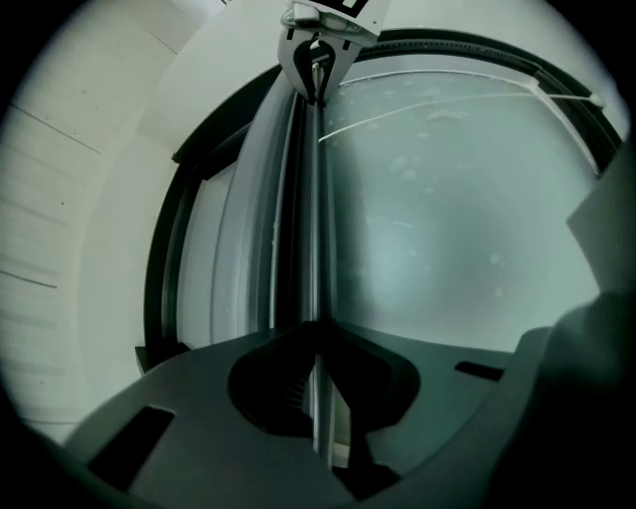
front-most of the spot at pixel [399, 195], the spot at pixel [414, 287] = spot at pixel [414, 287]
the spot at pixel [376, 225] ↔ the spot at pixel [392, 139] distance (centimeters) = 14
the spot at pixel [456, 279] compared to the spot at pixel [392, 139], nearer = spot at pixel [456, 279]
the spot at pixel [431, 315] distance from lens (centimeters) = 13
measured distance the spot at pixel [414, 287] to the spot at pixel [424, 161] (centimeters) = 16
